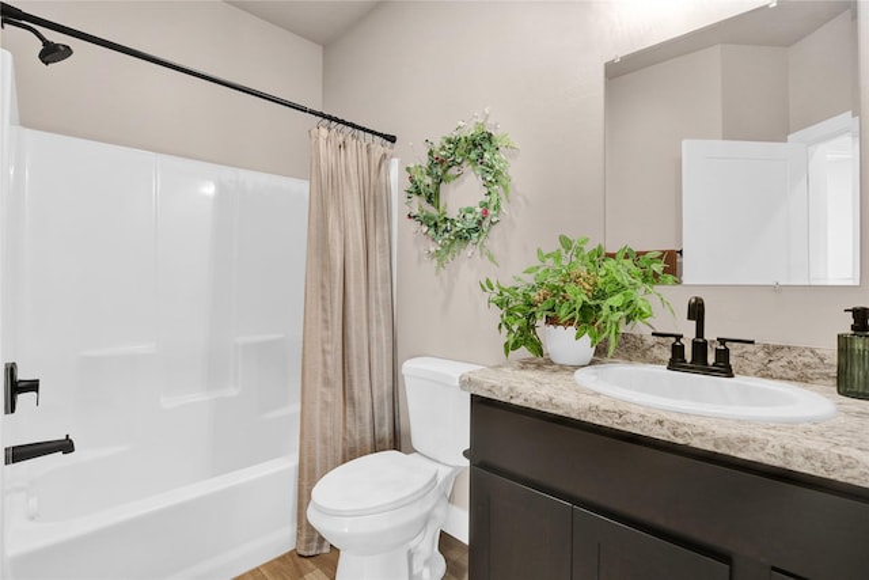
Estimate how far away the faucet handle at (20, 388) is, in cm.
100.1
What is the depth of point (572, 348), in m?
1.24
